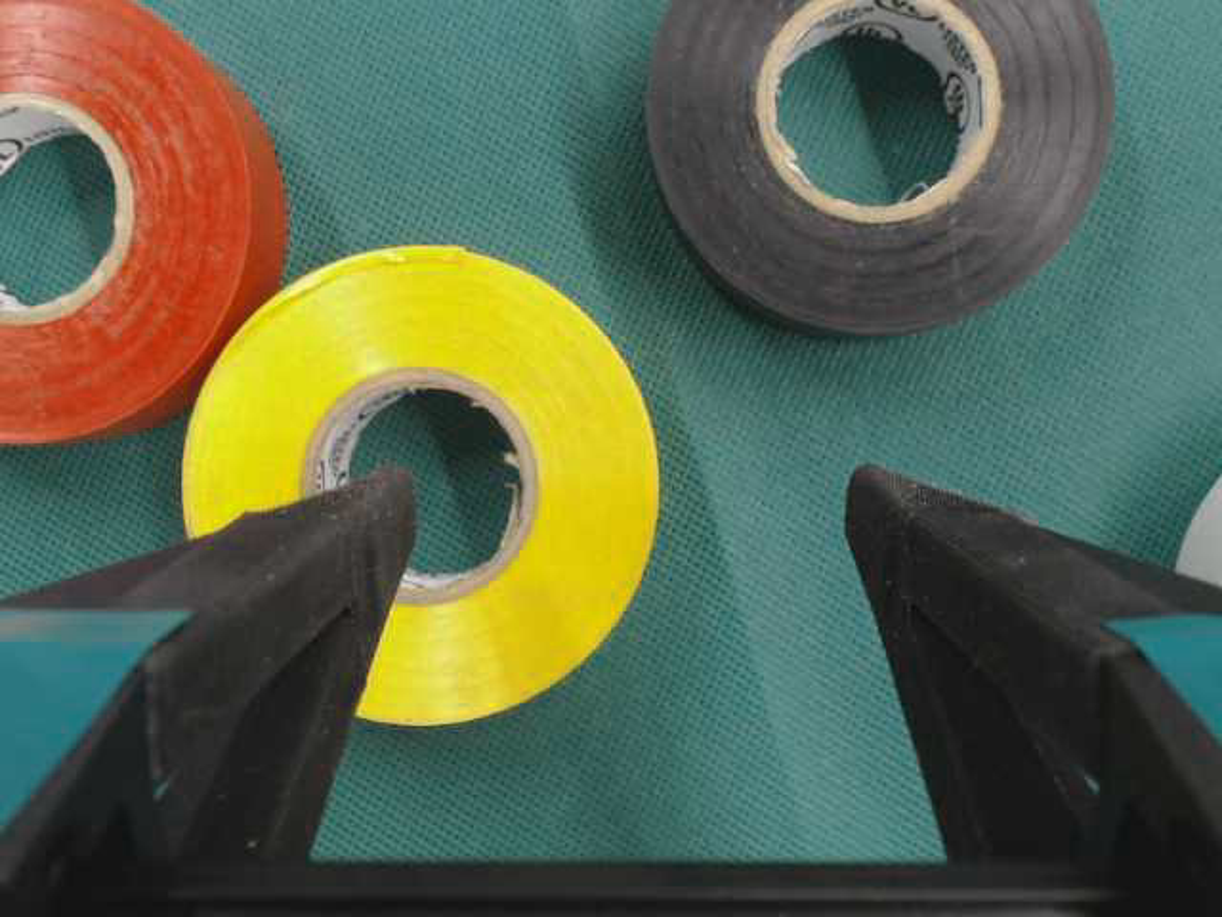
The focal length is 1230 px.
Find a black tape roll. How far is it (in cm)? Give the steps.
Pixel: (833, 266)
Opposite edges: (655, 168), (1102, 168)
Apparent size = 1102 - 655 = 447 px
Actual size: about 6.7 cm
Depth = focal length * actual size / apparent size = 1230 * 6.7 / 447 = 18.4 cm
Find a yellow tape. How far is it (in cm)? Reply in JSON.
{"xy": [379, 325], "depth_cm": 19.0}
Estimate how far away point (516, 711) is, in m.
0.21
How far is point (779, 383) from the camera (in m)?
0.21
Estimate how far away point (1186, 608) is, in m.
0.09
